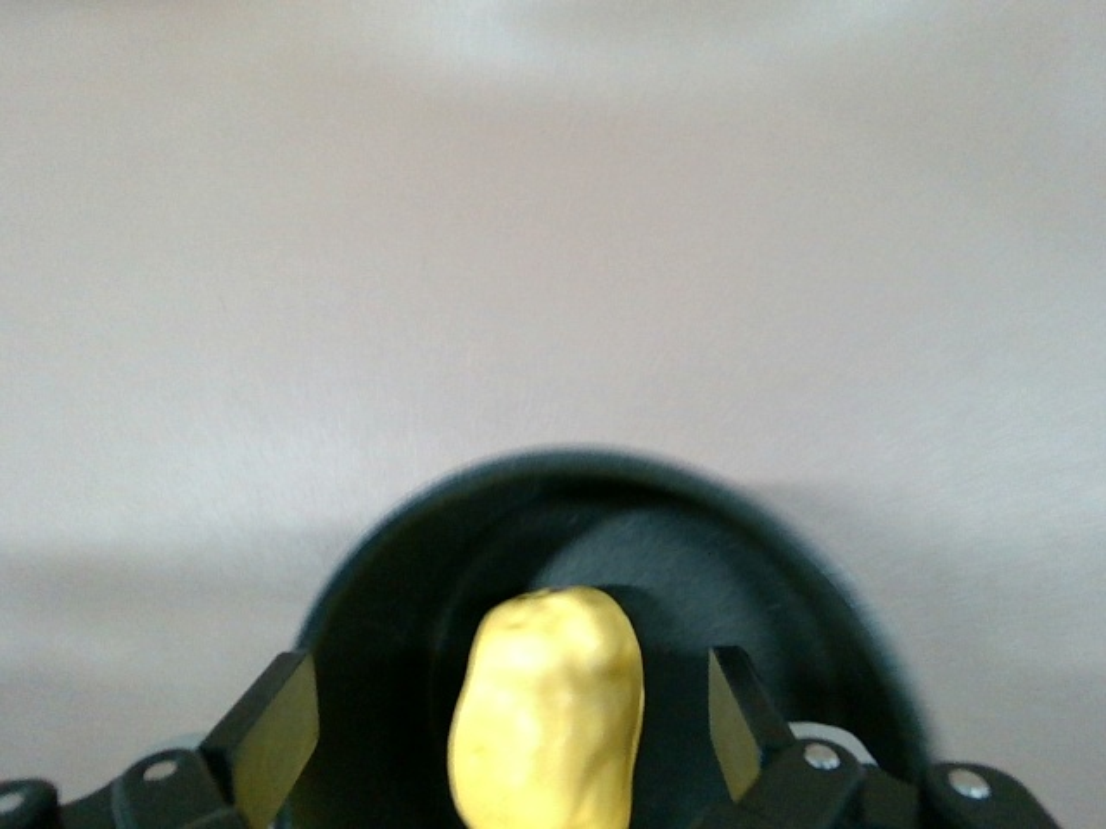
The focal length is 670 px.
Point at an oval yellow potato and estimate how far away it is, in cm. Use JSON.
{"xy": [546, 717], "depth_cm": 18.6}
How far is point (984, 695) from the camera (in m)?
0.214
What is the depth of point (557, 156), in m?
0.282
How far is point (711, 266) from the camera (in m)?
0.258
